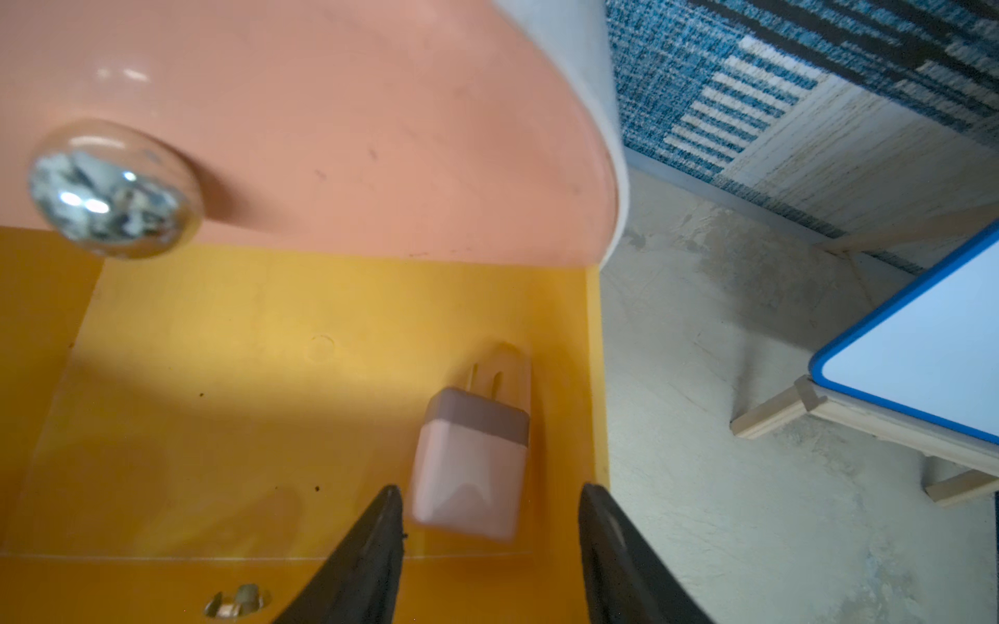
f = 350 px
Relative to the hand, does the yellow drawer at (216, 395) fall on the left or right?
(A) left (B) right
(A) left
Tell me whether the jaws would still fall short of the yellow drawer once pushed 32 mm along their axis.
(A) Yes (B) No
(A) Yes
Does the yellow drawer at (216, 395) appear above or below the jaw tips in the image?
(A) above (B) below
(A) above
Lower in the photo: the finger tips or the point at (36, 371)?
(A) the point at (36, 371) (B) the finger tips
(B) the finger tips
